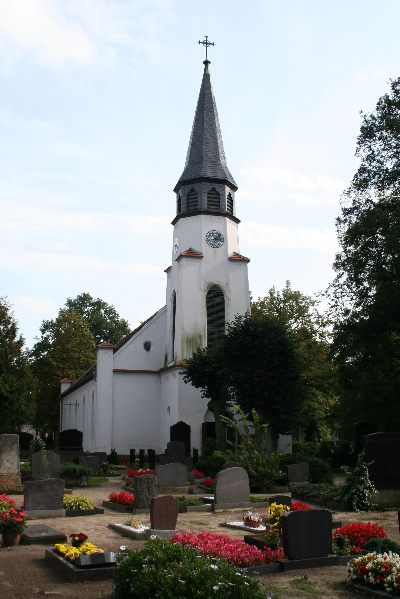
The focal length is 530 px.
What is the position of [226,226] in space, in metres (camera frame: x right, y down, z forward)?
(1.75, -4.77, 34.34)

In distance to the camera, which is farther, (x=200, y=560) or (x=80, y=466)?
(x=80, y=466)

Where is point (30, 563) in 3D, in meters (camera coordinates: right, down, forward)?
(-2.57, 4.01, 8.03)

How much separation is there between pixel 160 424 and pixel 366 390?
13.1m

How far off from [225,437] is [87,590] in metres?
21.3

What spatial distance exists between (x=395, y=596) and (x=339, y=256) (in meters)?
20.7

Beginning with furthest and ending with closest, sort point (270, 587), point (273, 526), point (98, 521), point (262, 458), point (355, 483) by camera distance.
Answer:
point (262, 458) → point (355, 483) → point (98, 521) → point (273, 526) → point (270, 587)

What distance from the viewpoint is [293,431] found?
30094 mm

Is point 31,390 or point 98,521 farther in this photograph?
point 31,390

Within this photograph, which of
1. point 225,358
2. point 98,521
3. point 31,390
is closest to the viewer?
point 98,521

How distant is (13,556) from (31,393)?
80.1 ft

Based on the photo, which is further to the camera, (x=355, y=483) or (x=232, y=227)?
(x=232, y=227)

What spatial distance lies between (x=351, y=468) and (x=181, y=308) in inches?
535

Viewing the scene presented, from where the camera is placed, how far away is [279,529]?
27.2 feet

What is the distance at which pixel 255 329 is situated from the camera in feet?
80.4

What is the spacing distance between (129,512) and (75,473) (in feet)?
22.3

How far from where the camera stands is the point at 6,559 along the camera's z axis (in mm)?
8273

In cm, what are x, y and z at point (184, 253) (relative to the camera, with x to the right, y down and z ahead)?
(-96, -286, 3297)

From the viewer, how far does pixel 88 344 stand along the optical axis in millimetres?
49594

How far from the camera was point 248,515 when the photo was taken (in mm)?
10758

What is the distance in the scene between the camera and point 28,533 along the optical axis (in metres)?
9.66

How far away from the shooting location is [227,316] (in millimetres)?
32906

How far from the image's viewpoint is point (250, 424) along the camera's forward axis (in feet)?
99.7
